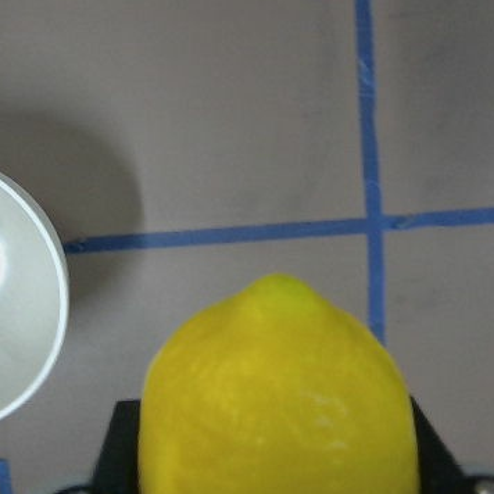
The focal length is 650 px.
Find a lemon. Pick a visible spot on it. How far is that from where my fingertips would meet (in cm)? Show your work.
Where the fingertips would meet: pixel (261, 430), depth ≈ 16.0 cm
Lemon: pixel (276, 423), depth ≈ 12.2 cm
Ahead = object depth - fingertip depth = 12.2 - 16.0 = -3.8 cm
Right of the fingertips ≈ 0.0 cm
Down from the fingertips ≈ -1.5 cm
Distance = √(ahead² + right² + down²) = √((-3.8)² + 0.0² + (-1.5)²) = 4.1 cm
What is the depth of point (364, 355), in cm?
13.5
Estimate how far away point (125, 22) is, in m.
0.367
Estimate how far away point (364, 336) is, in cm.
14.1
